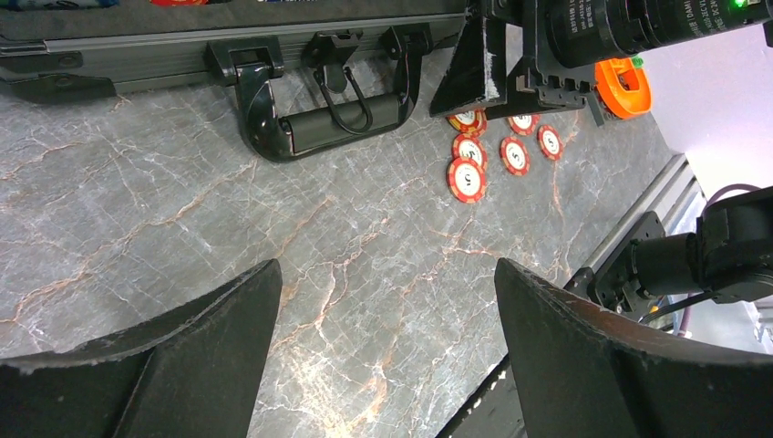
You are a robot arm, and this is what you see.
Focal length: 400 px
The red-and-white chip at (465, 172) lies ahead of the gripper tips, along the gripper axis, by 16.0 centimetres.
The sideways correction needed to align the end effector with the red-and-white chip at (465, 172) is 6.4 centimetres to the right.
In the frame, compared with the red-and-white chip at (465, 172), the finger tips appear lower.
